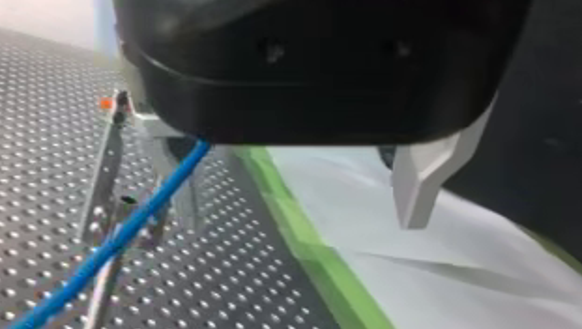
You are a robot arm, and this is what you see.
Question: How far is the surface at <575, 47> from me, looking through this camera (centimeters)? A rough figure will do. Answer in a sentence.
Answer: Along the camera's viewing axis, the surface at <575, 47> is 71 cm out.

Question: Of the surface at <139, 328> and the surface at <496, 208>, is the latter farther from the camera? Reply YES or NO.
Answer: YES

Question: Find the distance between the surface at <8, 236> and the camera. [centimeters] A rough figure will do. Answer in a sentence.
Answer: From where the picture was taken, the surface at <8, 236> is about 37 cm away.

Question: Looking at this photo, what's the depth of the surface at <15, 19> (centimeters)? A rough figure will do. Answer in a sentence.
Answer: From the lens, the surface at <15, 19> is about 78 cm away.

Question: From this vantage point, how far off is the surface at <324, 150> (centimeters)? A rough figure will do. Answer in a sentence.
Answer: Looking through the camera, the surface at <324, 150> is about 80 cm away.

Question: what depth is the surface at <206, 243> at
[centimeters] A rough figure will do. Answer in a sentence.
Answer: The camera's distance to the surface at <206, 243> comes out to 45 cm.

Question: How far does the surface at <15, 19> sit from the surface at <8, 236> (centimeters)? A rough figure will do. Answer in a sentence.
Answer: The real-world distance between the surface at <8, 236> and the surface at <15, 19> is approximately 52 cm.

